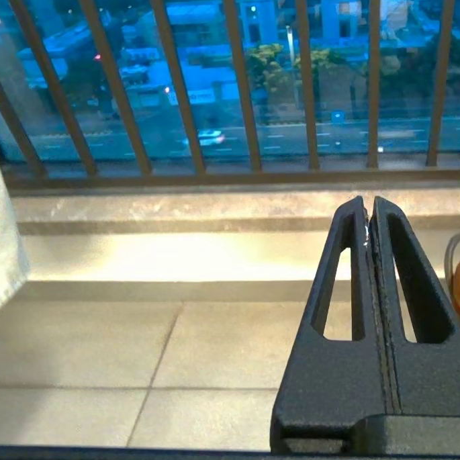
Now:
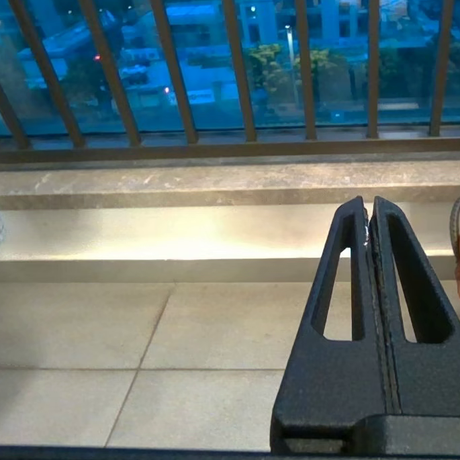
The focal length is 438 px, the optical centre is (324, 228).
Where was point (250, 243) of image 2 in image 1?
[256, 265]
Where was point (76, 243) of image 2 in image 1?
[89, 265]
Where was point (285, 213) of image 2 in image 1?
[289, 238]
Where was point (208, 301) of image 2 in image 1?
[215, 320]
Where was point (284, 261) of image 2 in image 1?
[288, 283]
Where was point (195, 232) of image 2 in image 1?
[203, 255]
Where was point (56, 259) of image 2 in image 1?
[69, 280]
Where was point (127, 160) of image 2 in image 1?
[138, 187]
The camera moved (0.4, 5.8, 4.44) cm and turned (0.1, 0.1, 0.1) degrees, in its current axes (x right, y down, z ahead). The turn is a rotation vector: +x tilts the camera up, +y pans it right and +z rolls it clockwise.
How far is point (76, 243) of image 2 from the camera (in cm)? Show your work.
Match in image 1: (89, 265)
Lens distortion: small
Corrected for the turn = (89, 265) rotated by (-0.1, -0.1, -0.1) degrees = (88, 266)
Shift in y = 266 - 243 = 23 px
Pixels from centre = 266 - 228 = 38 px
Depth = (focal length · move down - pixels from centre · move ahead) / shift = (438 · 5.8 - 38 · 4.44) / 23 = (2540.4 - 168.72) / 23 = 2371.68 / 23 = 103.1 cm
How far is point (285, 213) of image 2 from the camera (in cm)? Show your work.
Match in image 1: (289, 238)
Lens distortion: small
Corrected for the turn = (289, 238) rotated by (-0.1, -0.1, -0.1) degrees = (288, 239)
Shift in y = 239 - 213 = 26 px
Pixels from centre = 239 - 228 = 11 px
Depth = (focal length · move down - pixels from centre · move ahead) / shift = (438 · 5.8 - 11 · 4.44) / 26 = (2540.4 - 48.84) / 26 = 2491.56 / 26 = 95.8 cm
